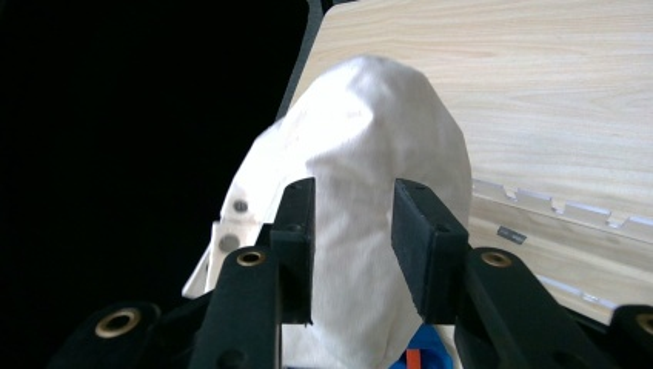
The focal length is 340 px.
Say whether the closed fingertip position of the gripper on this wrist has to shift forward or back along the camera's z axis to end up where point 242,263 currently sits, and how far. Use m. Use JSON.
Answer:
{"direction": "back", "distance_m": 0.043}

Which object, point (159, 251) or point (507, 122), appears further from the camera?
point (159, 251)

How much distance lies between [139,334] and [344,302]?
0.349ft

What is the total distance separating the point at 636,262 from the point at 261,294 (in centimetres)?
34.7

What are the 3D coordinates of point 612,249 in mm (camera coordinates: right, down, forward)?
(247, 57, 287)

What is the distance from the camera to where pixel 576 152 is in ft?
1.059

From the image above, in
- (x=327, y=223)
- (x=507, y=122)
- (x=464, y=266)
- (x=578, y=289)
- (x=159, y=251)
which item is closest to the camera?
(x=464, y=266)

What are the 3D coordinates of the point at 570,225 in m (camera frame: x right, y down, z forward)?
(0.228, 0.038, 0.309)

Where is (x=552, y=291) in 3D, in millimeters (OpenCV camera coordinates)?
(209, 99, 306)

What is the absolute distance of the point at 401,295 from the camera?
0.159 meters

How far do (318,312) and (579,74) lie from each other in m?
0.366

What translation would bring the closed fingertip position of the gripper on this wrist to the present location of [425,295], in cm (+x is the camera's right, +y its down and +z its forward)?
(1.4, 1.9, -3.5)

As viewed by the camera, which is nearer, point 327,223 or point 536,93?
point 327,223

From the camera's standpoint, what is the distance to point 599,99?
1.059 feet

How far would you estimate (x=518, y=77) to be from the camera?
1.234ft

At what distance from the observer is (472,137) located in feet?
1.283

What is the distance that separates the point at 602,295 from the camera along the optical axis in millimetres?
284

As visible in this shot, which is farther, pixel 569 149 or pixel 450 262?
pixel 569 149

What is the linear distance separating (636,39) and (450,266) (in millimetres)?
394

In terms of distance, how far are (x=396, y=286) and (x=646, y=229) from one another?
0.839 feet

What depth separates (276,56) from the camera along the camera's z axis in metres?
1.200

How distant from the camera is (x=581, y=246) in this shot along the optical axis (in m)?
0.301

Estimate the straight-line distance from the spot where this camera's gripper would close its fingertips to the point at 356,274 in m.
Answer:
0.052

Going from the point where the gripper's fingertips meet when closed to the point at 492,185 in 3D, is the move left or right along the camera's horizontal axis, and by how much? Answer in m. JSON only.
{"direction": "right", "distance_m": 0.154}

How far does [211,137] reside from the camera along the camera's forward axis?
1.076 metres

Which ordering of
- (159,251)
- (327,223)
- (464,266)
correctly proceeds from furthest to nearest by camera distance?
(159,251), (327,223), (464,266)

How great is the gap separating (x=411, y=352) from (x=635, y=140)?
28.3 cm
